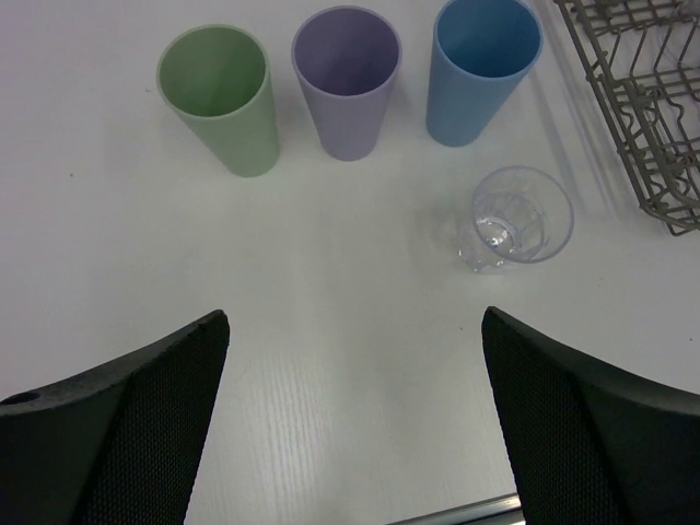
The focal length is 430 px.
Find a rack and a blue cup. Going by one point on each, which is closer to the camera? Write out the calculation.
Rack: pixel (638, 46), depth ≈ 47.7 cm
Blue cup: pixel (487, 41), depth ≈ 38.6 cm
Depths: 38.6 < 47.7
Answer: blue cup
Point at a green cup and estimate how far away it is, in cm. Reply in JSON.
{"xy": [214, 82], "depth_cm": 38.5}
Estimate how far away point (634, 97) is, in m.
0.458
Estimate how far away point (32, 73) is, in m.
0.476
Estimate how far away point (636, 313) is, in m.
0.411
